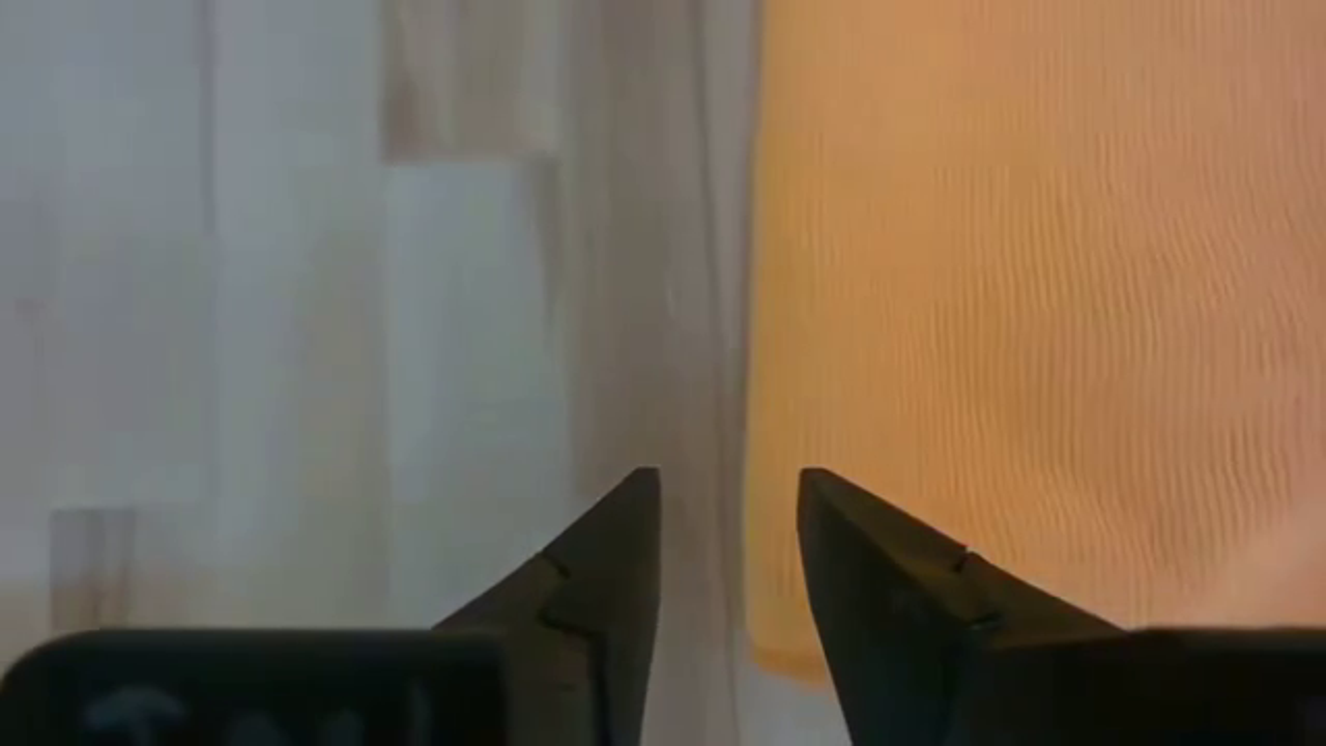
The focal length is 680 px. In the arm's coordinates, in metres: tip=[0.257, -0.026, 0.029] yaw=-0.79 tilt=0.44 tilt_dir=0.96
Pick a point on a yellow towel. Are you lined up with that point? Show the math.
Yellow towel: at (1039, 342)
Spot straight below the gripper: (728, 474)
Gap right in the picture ≈ 0.069 m
Gap up in the picture ≈ 0.030 m
Picture right, in the arm's axes = (cos(yaw), sin(yaw)) = (cos(-0.79), sin(-0.79)) = (0.704, -0.710)
Picture up, in the arm's axes = (-sin(yaw), cos(yaw)) = (0.710, 0.704)
Move = gap right × picture right + gap up × picture up = 0.069 × (0.704, -0.710) + 0.030 × (0.710, 0.704) = (0.070, -0.028) m
Goal = tip + move = (0.257, -0.026) + (0.070, -0.028) = (0.327, -0.054) m
Length of the move = √(0.070² + (-0.028)²) = 0.075 m
Lined up (within 0.02 m)? 0.075 ≥ 0.02, so no
